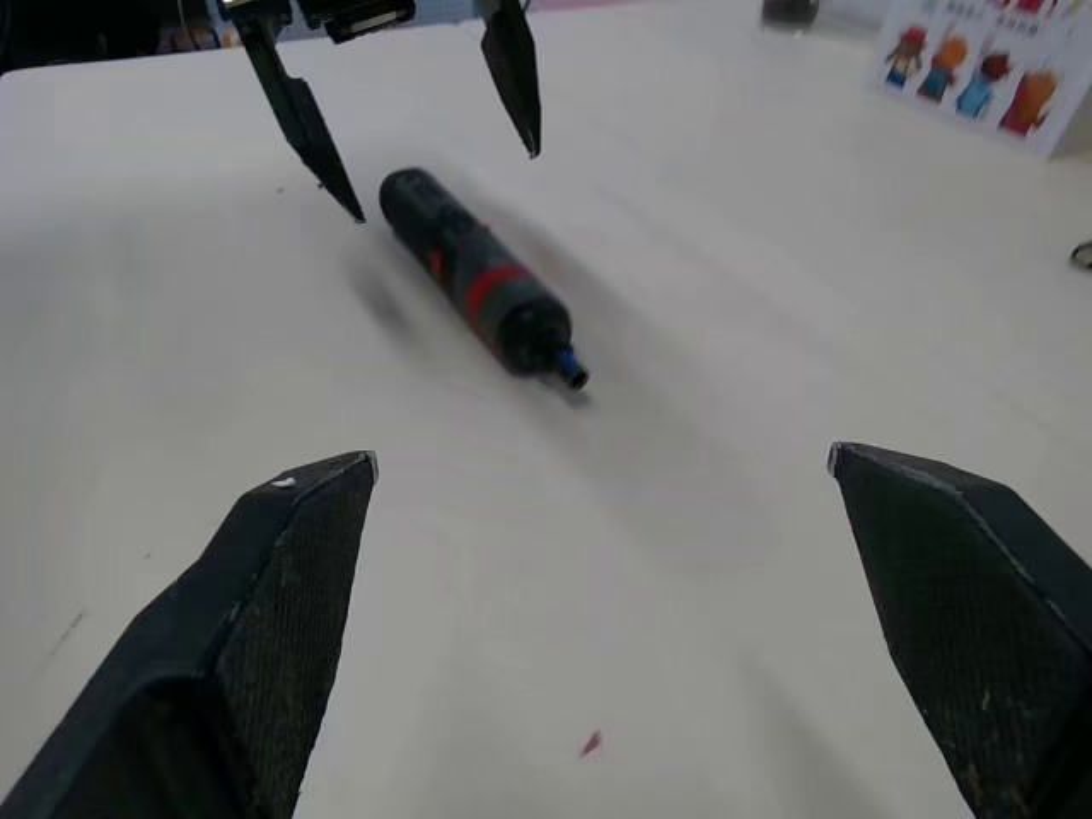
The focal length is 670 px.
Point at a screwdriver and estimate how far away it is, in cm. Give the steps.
Pixel: (505, 306)
Edge pixels: (456, 310), (513, 254)
Span in the image = √((513 - 456)² + (310 - 254)²) = 80 px
Real span ≈ 3.5 cm
Depth = focal length × real span / span in the image = 670 × 3.5 / 80 = 29.3 cm
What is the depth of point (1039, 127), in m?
0.465
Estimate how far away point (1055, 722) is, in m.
0.060
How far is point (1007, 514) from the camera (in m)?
0.071
